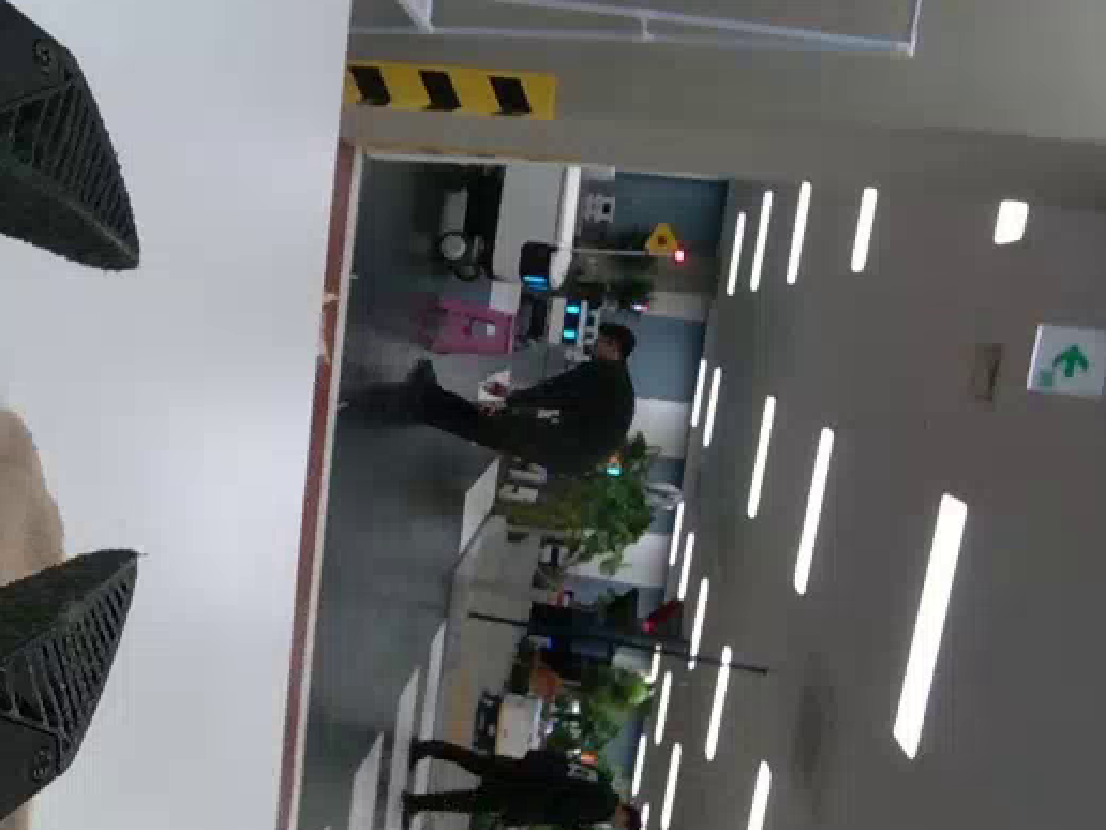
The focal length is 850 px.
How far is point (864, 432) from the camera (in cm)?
553.8
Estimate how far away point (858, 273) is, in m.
6.214
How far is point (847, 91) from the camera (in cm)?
198.9
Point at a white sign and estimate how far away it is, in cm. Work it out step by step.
Location: (1074, 361)
Edge pixels: (1070, 393), (1076, 329)
Span in the image = √((1076 − 1070)² + (393 − 329)²) = 64 px
True span ≈ 21.4 cm
Distance from the camera = focal length × true span / span in the image = 850 × 21.4 / 64 = 284.2 cm
